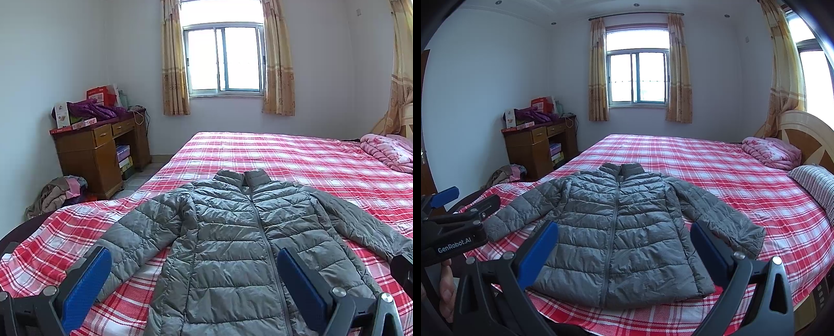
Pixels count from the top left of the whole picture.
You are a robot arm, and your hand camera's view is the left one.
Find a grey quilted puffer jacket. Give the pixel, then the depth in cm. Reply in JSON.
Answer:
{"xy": [234, 259], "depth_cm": 38.5}

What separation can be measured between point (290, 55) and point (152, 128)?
2015 millimetres

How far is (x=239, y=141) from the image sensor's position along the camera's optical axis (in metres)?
1.431

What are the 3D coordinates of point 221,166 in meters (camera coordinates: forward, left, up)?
(0.952, -0.070, 0.010)

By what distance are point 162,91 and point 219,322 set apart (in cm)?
257.6

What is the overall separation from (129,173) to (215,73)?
1654 mm

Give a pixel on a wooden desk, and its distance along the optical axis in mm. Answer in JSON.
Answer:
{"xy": [98, 152], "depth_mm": 1603}

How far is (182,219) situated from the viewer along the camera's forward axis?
511 millimetres

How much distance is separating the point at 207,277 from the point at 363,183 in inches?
33.58

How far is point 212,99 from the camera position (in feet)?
7.843

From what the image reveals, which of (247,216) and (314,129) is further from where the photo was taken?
(314,129)

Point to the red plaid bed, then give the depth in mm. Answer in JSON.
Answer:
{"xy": [337, 168], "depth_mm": 893}

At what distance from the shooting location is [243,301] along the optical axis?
0.289 m

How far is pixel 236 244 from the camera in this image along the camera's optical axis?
41.7cm

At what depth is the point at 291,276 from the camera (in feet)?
0.279

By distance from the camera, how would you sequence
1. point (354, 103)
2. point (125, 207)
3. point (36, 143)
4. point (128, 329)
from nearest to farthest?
point (128, 329)
point (125, 207)
point (36, 143)
point (354, 103)

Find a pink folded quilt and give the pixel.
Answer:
[392,152]

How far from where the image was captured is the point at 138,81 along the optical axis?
2.419 metres

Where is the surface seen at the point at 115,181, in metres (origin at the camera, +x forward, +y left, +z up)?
(1.888, 0.930, -0.120)

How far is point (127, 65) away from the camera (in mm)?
2352

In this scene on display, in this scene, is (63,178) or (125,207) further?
(63,178)
